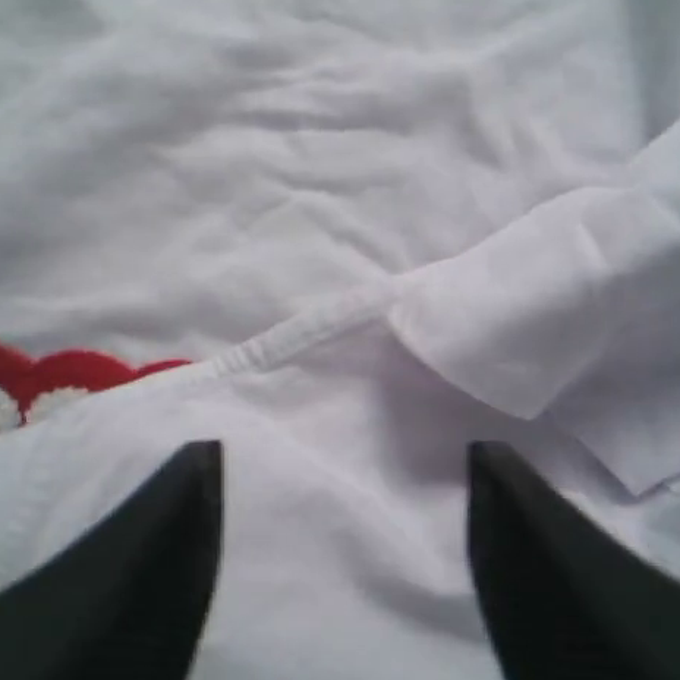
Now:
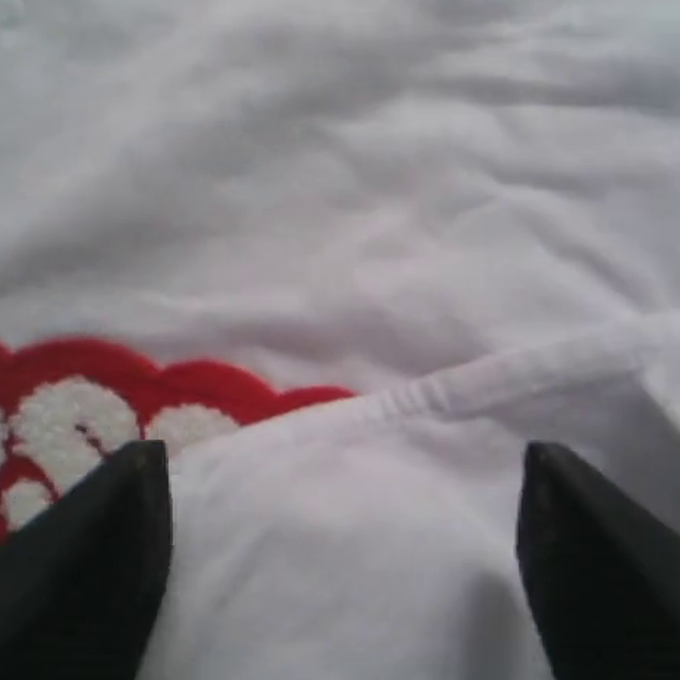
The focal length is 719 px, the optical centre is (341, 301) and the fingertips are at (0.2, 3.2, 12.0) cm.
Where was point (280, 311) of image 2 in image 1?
[130, 302]
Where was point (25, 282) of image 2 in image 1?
out of view
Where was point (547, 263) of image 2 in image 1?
[326, 245]
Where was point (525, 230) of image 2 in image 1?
[310, 222]
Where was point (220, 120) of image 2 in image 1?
[73, 150]
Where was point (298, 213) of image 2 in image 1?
[139, 221]
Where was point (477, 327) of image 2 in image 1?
[280, 298]
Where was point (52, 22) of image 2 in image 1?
out of view
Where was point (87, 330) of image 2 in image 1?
out of view
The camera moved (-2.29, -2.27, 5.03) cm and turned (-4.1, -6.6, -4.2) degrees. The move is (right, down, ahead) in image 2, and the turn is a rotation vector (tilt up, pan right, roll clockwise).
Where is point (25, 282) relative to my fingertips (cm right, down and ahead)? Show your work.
In image 1: out of view, so can't triangulate
Depth ≈ 18.5 cm
Right of the camera = (x - centre x) · depth / focal length = (25 - 341) · 18.5 / 719 = -8.1 cm
Down from the camera = (y - centre y) · depth / focal length = (282 - 301) · 18.5 / 719 = -0.5 cm
Offset = (right, down, depth) - fingertips = (-8.1, -0.5, 18.5) - (0.2, 3.2, 12.0) = (-8.3, -3.7, 6.5) cm
Between the fingers? no
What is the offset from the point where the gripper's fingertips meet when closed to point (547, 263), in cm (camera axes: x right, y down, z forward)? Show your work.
In image 1: (326, 245)
Lens distortion: small
Corrected for the turn = (326, 245) rotated by (4.1, 6.6, 4.2) degrees = (415, 195)
Shift in x = 415 - 547 = -132 px
Pixels from centre = 415 - 341 = 74 px
Depth = (focal length · move right - pixels from centre · move ahead) / shift = (719 · (-2.29) - 74 · 5.03) / (-132) = (-1646.51 - 372.22) / (-132) = -2018.73 / (-132) = 15.3 cm
Right of the camera = (x - centre x) · depth / focal length = (547 - 341) · 15.3 / 719 = 4.4 cm
Down from the camera = (y - centre y) · depth / focal length = (263 - 301) · 15.3 / 719 = -0.8 cm
Offset = (right, down, depth) - fingertips = (4.4, -0.8, 15.3) - (0.2, 3.2, 12.0) = (4.2, -4.0, 3.3) cm
Between the fingers? no
